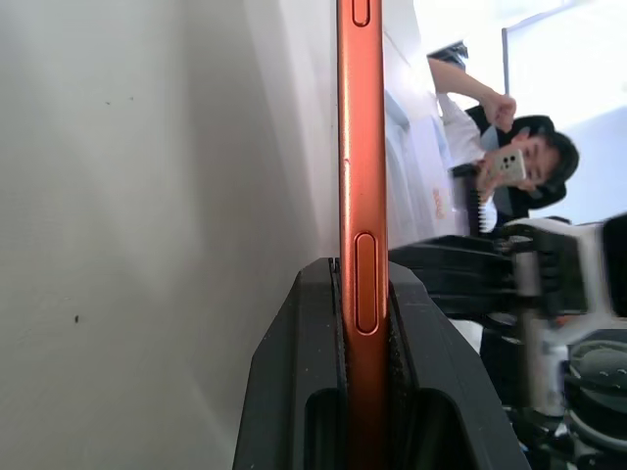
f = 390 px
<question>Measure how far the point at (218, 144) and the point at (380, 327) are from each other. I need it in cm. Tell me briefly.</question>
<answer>Estimated: 7.3 cm.</answer>
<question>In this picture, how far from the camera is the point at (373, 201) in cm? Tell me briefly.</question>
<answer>About 7.3 cm from the camera.</answer>
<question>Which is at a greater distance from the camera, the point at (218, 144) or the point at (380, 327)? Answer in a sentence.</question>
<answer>That would be the point at (218, 144).</answer>
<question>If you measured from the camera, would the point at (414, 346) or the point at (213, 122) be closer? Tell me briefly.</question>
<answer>The point at (414, 346), it seems.</answer>
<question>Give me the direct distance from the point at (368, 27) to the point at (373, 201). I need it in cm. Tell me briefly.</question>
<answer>3.6 cm or so.</answer>
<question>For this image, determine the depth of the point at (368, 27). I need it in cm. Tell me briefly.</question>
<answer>7.8 cm, roughly.</answer>
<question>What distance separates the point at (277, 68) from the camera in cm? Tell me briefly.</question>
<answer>Roughly 15.7 cm.</answer>
